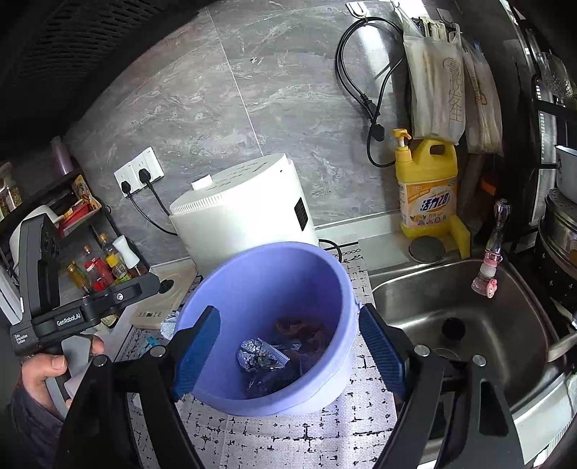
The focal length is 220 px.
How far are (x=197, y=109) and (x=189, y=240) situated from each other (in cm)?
31.1

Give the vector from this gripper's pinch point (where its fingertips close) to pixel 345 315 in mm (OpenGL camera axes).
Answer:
(43, -16, -31)

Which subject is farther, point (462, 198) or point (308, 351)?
point (462, 198)

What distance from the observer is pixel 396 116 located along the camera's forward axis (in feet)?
1.193

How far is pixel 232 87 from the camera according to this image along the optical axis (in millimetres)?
364

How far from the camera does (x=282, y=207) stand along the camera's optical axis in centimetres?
30.0

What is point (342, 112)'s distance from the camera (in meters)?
0.380

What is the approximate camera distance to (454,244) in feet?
1.260

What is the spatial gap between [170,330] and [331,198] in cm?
45.5

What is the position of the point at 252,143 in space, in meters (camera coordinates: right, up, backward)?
(-0.076, 0.223, -0.436)

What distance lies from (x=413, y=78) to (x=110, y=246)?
928 mm

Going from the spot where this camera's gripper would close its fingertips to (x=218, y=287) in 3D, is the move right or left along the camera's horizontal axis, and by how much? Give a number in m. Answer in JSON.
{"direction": "left", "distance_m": 0.092}

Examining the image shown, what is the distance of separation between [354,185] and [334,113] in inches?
6.59

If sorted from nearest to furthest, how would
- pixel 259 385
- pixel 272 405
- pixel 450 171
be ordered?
pixel 272 405
pixel 259 385
pixel 450 171

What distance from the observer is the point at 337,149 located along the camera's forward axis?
1.407 ft

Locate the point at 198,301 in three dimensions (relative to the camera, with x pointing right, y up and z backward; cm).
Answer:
(-11.1, -6.7, -25.4)

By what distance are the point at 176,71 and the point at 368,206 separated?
0.558m

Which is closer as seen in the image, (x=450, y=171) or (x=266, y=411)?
(x=266, y=411)

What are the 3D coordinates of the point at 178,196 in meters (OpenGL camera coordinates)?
(-0.288, 0.134, -0.518)

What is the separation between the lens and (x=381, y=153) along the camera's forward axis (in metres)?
0.416

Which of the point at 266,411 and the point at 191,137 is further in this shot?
the point at 191,137

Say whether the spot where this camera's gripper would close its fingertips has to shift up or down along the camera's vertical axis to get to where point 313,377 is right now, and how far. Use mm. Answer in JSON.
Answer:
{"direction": "down", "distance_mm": 52}

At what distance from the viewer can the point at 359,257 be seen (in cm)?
47.3

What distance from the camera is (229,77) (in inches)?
13.82

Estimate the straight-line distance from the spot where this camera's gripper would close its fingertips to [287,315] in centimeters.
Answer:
21.5

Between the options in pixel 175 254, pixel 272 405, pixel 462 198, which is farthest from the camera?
pixel 175 254

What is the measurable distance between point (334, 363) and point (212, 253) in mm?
232
